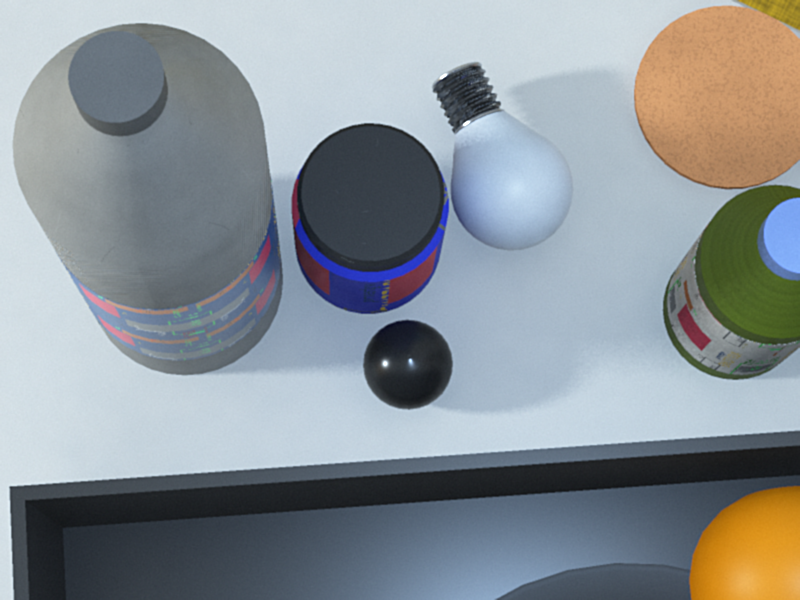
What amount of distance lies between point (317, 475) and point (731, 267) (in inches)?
7.30

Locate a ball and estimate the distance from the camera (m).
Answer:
(407, 364), 0.937 m

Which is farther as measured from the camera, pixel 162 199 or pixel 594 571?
pixel 594 571

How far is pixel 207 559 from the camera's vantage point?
95.5 cm

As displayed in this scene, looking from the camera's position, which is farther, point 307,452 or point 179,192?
point 307,452

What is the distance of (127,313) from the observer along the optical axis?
0.84 metres

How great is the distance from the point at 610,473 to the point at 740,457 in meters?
0.06

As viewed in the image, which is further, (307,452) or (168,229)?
(307,452)

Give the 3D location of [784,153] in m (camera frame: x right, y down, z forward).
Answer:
(0.177, -0.068, 0.997)

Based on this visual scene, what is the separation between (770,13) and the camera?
5.671 feet

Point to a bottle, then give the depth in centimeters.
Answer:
[155, 193], 71.9 centimeters

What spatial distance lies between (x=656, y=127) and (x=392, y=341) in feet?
0.54

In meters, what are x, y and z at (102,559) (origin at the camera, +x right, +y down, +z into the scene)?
(-0.131, 0.114, 0.954)

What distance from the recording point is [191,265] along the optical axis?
763 millimetres

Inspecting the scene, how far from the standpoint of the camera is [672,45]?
3.300 feet

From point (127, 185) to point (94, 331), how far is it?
0.894 feet

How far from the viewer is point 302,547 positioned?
95.7 centimetres

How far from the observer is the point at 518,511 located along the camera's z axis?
0.96 meters

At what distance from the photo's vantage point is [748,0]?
173.0cm
